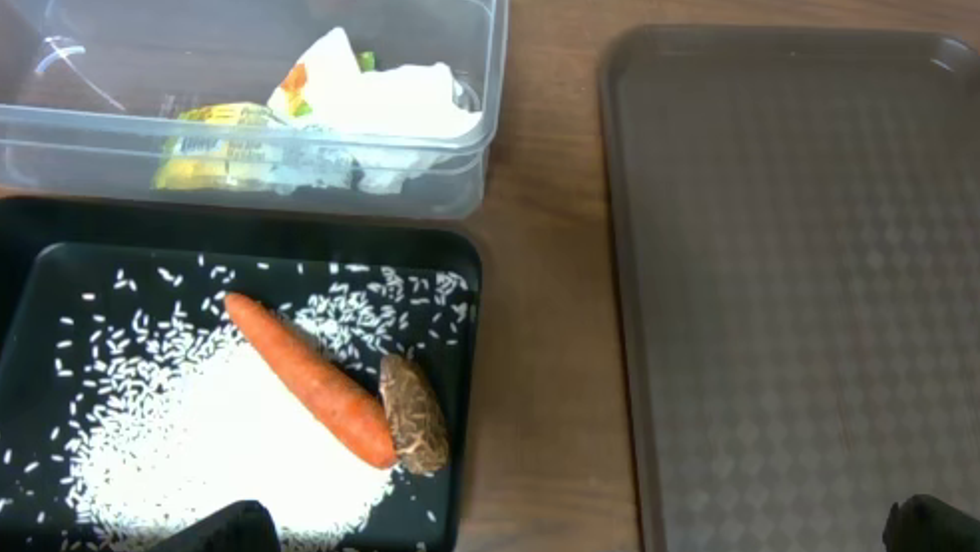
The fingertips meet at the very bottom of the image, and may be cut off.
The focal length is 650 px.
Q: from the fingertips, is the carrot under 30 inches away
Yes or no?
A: Yes.
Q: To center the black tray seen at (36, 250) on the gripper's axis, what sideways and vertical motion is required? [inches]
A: It's 12.5 inches to the left and 2.5 inches down in the gripper's frame.
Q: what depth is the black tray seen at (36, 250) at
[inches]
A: Roughly 14.6 inches from the viewpoint.
